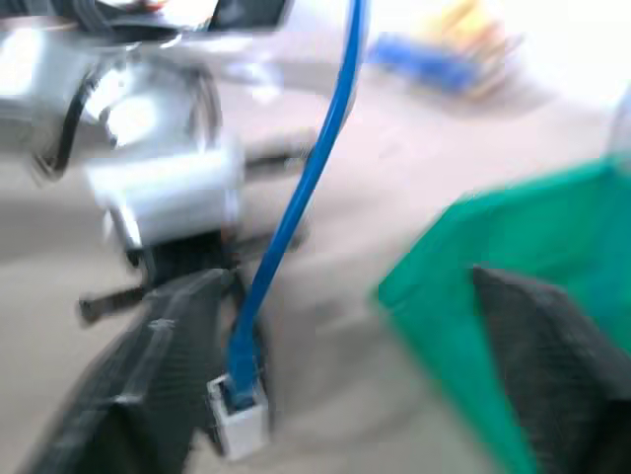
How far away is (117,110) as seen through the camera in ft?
0.644

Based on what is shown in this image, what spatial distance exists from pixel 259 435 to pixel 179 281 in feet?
0.299

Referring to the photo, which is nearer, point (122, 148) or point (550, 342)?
point (550, 342)

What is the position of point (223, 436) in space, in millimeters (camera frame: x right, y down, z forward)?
(-31, 70, 137)

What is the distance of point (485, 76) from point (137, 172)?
0.412 metres

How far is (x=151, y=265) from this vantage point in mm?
158

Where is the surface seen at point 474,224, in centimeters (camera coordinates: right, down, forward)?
(7.6, -0.6, 17.9)

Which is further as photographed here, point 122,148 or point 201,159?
point 122,148

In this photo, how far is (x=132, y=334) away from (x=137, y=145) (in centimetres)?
14.3

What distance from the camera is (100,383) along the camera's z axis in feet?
0.196

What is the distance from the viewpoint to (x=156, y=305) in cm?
7.6

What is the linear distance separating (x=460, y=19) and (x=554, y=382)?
491mm

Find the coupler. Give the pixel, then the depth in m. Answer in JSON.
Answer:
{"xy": [240, 420], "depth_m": 0.136}

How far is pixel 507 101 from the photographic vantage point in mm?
487

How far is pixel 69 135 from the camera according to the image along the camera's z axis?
21.7 cm

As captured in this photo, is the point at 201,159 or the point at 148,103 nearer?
the point at 201,159

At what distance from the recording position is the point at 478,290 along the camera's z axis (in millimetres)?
98

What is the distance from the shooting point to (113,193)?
13.5 centimetres
